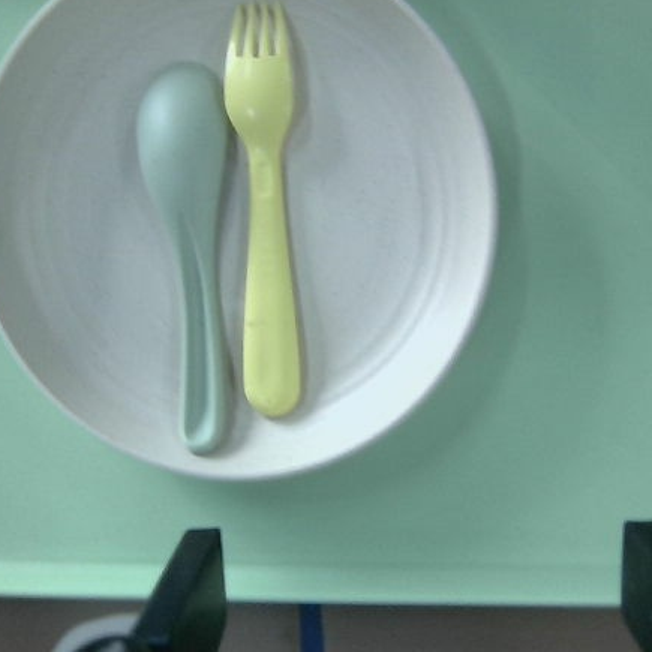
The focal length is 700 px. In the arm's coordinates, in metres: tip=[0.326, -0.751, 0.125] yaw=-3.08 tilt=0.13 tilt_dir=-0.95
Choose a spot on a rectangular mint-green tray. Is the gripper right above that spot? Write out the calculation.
Rectangular mint-green tray: at (609, 396)
Where the gripper would land: (421, 441)
Error right in the picture: about 0.073 m
Error up in the picture: about 0.018 m
Picture right, in the arm's axes = (cos(yaw), sin(yaw)) = (cos(-3.08), sin(-3.08)) = (-0.998, -0.062)
Picture up, in the arm's axes = (-sin(yaw), cos(yaw)) = (0.062, -0.998)
Move = error right * picture right + error up * picture up = 0.073 * (-0.998, -0.062) + 0.018 * (0.062, -0.998) = (-0.072, -0.022) m
Goal = tip + move = (0.326, -0.751) + (-0.072, -0.022) = (0.254, -0.773) m
Length of the move = sqrt((-0.072)^2 + (-0.022)^2) = 0.075 m
Lined up (within 0.02 m)? 0.075 >= 0.02, so no
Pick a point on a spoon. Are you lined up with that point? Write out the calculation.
Spoon: at (182, 126)
Where the gripper would land: (421, 441)
Error right in the picture: about -0.086 m
Error up in the picture: about 0.123 m
Picture right, in the arm's axes = (cos(yaw), sin(yaw)) = (cos(-3.08), sin(-3.08)) = (-0.998, -0.062)
Picture up, in the arm's axes = (-sin(yaw), cos(yaw)) = (0.062, -0.998)
Move = error right * picture right + error up * picture up = -0.086 * (-0.998, -0.062) + 0.123 * (0.062, -0.998) = (0.093, -0.117) m
Goal = tip + move = (0.326, -0.751) + (0.093, -0.117) = (0.419, -0.868) m
Length of the move = sqrt(0.093^2 + (-0.117)^2) = 0.149 m
Lined up (within 0.02 m)? 0.149 >= 0.02, so no
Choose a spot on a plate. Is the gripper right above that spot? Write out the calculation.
Plate: at (388, 173)
Where the gripper would land: (421, 441)
Error right in the picture: about -0.011 m
Error up in the picture: about 0.106 m
Picture right, in the arm's axes = (cos(yaw), sin(yaw)) = (cos(-3.08), sin(-3.08)) = (-0.998, -0.062)
Picture up, in the arm's axes = (-sin(yaw), cos(yaw)) = (0.062, -0.998)
Move = error right * picture right + error up * picture up = -0.011 * (-0.998, -0.062) + 0.106 * (0.062, -0.998) = (0.018, -0.105) m
Goal = tip + move = (0.326, -0.751) + (0.018, -0.105) = (0.344, -0.856) m
Length of the move = sqrt(0.018^2 + (-0.105)^2) = 0.107 m
Lined up (within 0.02 m)? 0.107 >= 0.02, so no
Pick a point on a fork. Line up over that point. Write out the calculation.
Fork: at (260, 78)
Where the gripper would land: (421, 441)
Error right in the picture: about -0.057 m
Error up in the picture: about 0.139 m
Picture right, in the arm's axes = (cos(yaw), sin(yaw)) = (cos(-3.08), sin(-3.08)) = (-0.998, -0.062)
Picture up, in the arm's axes = (-sin(yaw), cos(yaw)) = (0.062, -0.998)
Move = error right * picture right + error up * picture up = -0.057 * (-0.998, -0.062) + 0.139 * (0.062, -0.998) = (0.066, -0.135) m
Goal = tip + move = (0.326, -0.751) + (0.066, -0.135) = (0.392, -0.886) m
Length of the move = sqrt(0.066^2 + (-0.135)^2) = 0.150 m
Lined up before the move (within 0.02 m)? 0.150 >= 0.02, so no
